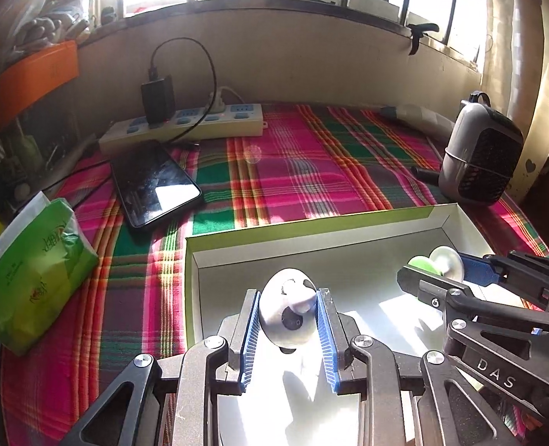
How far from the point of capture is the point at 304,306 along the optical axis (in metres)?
0.106

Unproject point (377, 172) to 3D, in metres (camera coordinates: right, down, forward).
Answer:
(0.125, -0.063, 0.269)

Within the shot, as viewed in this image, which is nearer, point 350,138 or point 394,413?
point 394,413

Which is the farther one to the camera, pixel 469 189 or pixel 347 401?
pixel 469 189

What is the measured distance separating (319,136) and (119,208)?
0.278 meters

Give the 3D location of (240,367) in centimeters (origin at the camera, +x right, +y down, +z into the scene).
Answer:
(-1.2, 4.6, 6.7)

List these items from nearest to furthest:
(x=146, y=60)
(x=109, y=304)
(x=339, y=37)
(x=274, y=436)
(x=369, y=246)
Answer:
(x=274, y=436) < (x=109, y=304) < (x=369, y=246) < (x=146, y=60) < (x=339, y=37)

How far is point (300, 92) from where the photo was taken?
1.382 ft

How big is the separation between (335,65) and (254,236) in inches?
16.14

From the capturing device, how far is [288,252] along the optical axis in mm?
175

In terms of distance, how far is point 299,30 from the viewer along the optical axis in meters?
0.328

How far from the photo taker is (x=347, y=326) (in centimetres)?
8.4

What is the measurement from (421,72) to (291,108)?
32.6 centimetres

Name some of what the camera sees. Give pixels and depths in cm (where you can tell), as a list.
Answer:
- charger (157, 99): 27.2 cm
- green tissue pack (35, 270)
- plaid cloth (307, 173): 25.3 cm
- black phone (154, 185): 22.2 cm

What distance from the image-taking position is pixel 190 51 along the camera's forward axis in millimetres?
325

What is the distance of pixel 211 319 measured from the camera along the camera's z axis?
14.0 centimetres

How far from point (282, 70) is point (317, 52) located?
77mm

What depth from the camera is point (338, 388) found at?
5.9 centimetres
